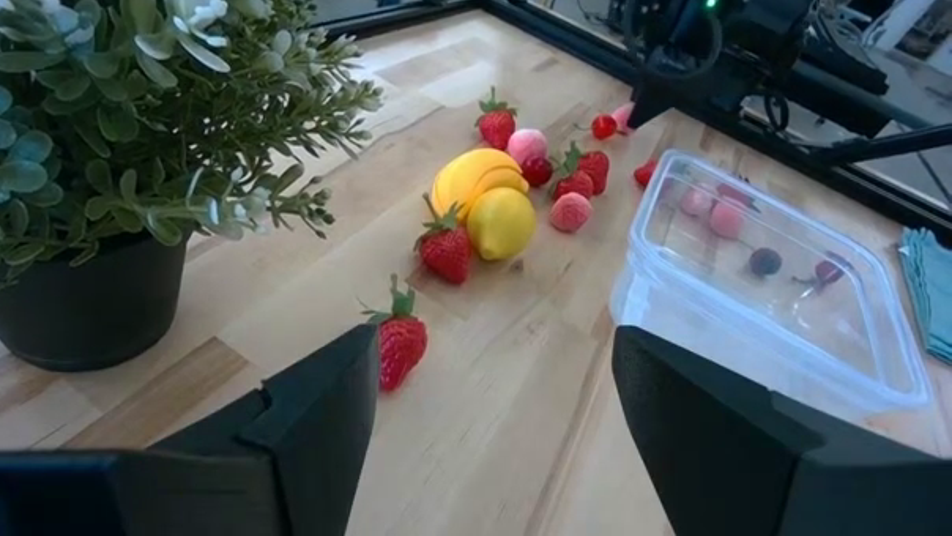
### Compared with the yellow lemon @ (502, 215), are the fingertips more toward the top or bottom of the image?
The fingertips are closer to the bottom edge than the yellow lemon @ (502, 215).

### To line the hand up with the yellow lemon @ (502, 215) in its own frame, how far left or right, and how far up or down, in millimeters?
The gripper should go 20 millimeters to the right and 28 millimeters down.

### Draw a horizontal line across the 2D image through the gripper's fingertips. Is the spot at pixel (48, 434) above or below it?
In the 2D image, the spot at pixel (48, 434) is below the gripper's fingertips.

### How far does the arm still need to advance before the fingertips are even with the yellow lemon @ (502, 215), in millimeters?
Around 208 millimeters forward.

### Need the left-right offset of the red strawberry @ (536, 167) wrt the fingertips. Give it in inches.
My estimate is 2 inches to the right.

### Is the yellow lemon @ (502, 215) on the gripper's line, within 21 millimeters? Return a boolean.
false

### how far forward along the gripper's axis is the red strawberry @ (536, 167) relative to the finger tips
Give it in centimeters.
The red strawberry @ (536, 167) is 32 centimeters ahead.

